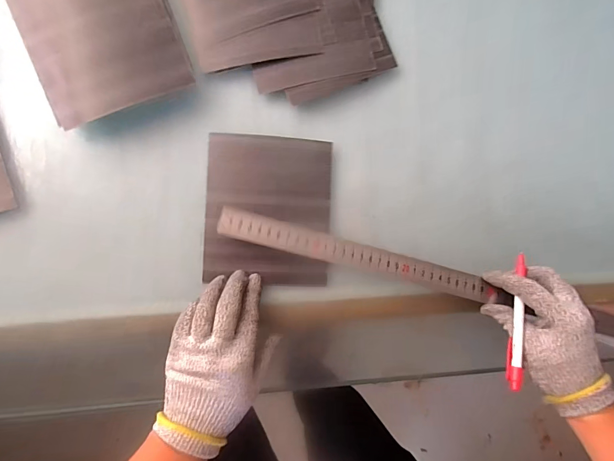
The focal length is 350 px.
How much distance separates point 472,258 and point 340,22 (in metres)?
0.29

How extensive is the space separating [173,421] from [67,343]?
0.458 ft

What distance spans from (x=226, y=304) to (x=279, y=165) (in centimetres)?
15.3

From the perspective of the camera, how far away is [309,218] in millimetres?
375

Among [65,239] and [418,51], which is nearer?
[65,239]

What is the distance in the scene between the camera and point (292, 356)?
44.47 inches

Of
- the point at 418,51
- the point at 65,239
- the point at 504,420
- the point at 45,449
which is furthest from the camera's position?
the point at 504,420

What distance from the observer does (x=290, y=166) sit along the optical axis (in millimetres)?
372

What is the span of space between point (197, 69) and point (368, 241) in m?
0.26

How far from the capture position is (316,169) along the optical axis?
376 mm

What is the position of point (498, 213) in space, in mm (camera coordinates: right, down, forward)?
(217, -19, 395)

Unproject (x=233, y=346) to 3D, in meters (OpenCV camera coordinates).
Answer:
(-0.069, 0.109, 0.326)

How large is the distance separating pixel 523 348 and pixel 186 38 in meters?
0.47

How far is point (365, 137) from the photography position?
38.5 cm

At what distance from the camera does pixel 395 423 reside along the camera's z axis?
117.3 centimetres

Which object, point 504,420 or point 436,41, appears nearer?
point 436,41

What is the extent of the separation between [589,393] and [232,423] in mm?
326

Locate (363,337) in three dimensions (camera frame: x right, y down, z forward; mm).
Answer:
(183, 344, 1123)

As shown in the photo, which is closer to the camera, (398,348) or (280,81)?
(280,81)

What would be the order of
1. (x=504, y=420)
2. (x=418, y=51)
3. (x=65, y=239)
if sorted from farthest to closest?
(x=504, y=420)
(x=418, y=51)
(x=65, y=239)

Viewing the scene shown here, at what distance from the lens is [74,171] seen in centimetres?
35.0

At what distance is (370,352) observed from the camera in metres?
1.11

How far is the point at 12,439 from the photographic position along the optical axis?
0.99 metres
